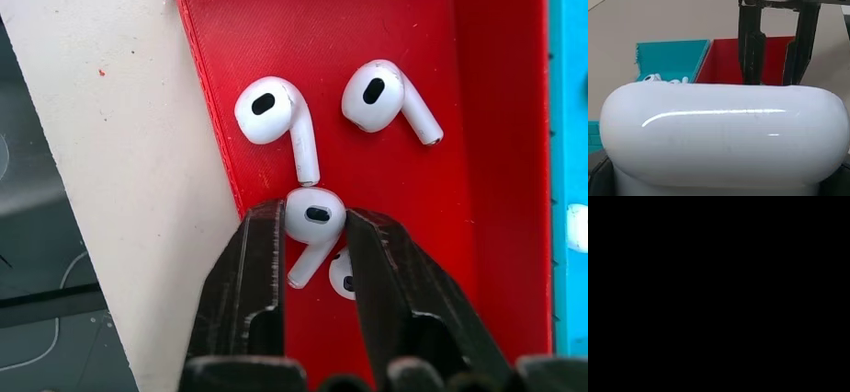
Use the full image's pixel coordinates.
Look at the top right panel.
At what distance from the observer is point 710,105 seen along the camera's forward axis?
0.074 meters

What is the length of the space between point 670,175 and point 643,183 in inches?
0.44

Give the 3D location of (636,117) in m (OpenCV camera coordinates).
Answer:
(-0.016, 0.004, 0.071)

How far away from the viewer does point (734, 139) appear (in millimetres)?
72

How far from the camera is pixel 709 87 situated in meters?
0.079

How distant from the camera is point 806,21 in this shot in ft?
0.820

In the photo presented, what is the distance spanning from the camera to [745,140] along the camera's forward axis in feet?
0.237

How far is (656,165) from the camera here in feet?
0.236

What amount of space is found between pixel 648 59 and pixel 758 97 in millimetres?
298

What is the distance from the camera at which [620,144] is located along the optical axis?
0.070 meters

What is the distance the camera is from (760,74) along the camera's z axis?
283mm

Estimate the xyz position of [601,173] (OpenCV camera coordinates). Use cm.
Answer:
(-2.5, 1.6, 7.9)

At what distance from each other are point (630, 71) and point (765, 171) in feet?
1.092
